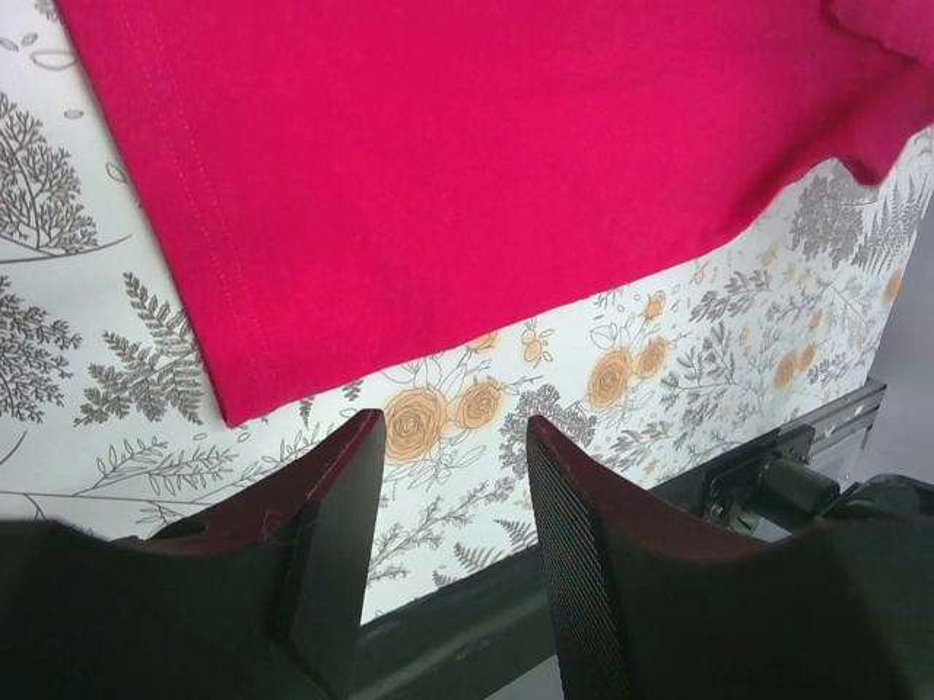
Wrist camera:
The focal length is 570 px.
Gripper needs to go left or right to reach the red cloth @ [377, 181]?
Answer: left
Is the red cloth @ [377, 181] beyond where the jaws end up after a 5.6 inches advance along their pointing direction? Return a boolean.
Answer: false
